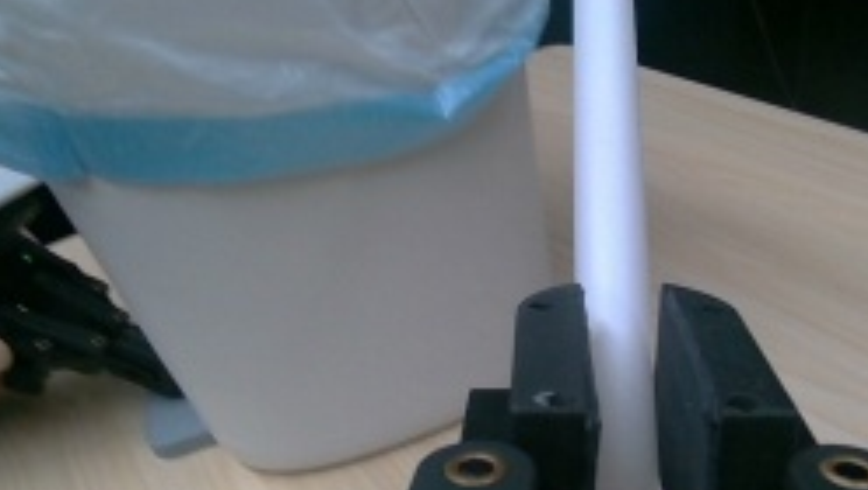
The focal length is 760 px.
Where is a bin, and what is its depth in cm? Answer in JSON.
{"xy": [309, 306], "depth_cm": 29.0}
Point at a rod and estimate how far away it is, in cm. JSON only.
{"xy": [610, 222], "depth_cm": 11.4}
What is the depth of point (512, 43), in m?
0.27
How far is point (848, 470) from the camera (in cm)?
6.9
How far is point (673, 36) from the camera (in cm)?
153.5
